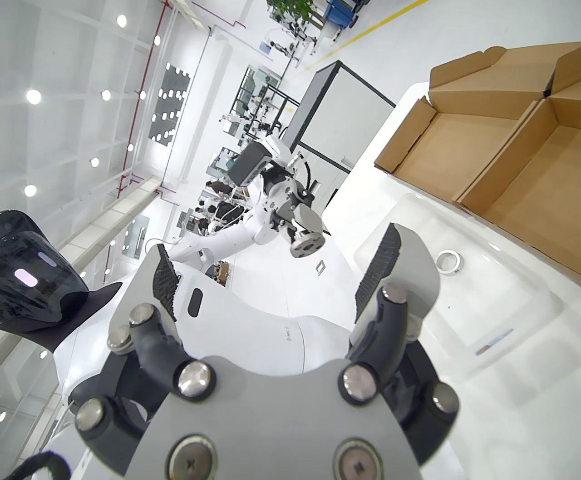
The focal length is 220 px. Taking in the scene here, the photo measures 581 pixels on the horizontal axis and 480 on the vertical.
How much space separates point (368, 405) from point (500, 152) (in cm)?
48.9

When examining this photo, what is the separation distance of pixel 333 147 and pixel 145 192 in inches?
236.99

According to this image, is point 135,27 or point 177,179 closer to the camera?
point 135,27

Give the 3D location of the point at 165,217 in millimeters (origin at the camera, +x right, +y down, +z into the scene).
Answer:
(-3040, -451, 5928)

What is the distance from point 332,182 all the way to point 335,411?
3.661 ft

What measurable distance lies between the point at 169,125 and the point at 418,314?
6522mm

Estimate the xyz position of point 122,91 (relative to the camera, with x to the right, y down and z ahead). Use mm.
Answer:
(-3110, -2887, 4218)

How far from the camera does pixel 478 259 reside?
36.7 cm

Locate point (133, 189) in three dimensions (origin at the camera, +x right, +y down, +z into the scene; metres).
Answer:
(-3.811, -1.199, 5.722)

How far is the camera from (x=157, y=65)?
15.104ft

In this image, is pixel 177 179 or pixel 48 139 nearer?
pixel 48 139

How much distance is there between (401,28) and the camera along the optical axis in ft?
7.590

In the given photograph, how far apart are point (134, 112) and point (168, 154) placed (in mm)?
1141

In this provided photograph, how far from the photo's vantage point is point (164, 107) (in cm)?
516.9

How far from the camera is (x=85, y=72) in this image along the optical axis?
10.864ft

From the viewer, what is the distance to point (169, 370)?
2.38 inches

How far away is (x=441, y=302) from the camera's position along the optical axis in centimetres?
39.8

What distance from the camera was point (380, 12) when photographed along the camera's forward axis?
10.017ft

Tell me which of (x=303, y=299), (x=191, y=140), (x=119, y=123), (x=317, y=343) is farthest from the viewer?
(x=191, y=140)

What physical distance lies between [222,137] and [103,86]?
2475 mm

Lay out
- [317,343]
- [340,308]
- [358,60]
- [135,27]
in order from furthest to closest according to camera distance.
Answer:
[135,27] > [358,60] > [340,308] > [317,343]

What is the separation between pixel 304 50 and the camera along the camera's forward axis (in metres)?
4.811

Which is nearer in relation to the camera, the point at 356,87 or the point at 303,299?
the point at 356,87
